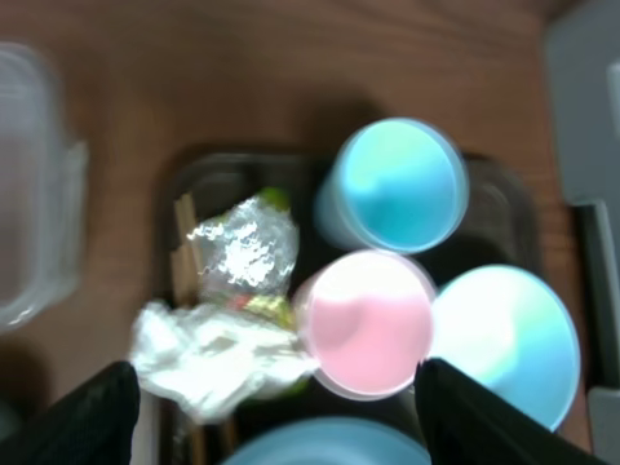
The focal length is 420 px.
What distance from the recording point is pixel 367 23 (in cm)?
35.4

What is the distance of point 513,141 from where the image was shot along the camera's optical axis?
375 mm

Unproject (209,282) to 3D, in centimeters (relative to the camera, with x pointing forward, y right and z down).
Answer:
(27.4, -6.7, 3.3)

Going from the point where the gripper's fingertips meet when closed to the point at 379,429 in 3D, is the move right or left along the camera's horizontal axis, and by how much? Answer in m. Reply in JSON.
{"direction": "right", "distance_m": 0.049}

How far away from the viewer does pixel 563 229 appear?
0.376m

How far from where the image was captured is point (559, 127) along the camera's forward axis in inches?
14.92

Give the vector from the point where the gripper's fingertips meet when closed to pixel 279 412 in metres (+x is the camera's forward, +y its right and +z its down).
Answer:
(0.195, -0.013, 0.091)

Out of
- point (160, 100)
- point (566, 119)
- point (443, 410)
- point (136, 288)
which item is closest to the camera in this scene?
point (443, 410)

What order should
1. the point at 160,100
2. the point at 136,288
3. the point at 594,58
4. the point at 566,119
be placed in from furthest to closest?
the point at 566,119, the point at 594,58, the point at 160,100, the point at 136,288

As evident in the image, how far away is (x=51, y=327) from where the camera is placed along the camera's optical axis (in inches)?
10.28

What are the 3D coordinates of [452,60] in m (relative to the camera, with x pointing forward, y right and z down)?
(0.371, 0.122, -0.149)

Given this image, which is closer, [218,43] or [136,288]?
[136,288]

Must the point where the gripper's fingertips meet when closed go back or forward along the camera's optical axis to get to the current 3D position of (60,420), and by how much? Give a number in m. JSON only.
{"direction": "back", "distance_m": 0.032}

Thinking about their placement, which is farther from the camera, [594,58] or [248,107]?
[594,58]

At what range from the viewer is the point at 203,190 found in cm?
29.7

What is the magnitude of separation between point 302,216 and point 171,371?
140mm

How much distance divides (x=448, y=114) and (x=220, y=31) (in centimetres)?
19.9

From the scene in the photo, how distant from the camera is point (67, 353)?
26.2 centimetres

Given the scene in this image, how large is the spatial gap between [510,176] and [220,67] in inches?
9.89

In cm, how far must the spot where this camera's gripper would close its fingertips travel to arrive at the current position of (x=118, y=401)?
3.3

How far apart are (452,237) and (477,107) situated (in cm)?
11.8

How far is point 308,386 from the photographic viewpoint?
29.7 cm

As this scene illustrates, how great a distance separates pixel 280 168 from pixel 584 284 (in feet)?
0.914

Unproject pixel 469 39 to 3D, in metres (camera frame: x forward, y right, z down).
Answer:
(0.378, 0.139, -0.170)

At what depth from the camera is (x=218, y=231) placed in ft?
0.914

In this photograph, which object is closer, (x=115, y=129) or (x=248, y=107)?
(x=115, y=129)

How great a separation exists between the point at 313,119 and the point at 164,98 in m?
0.113
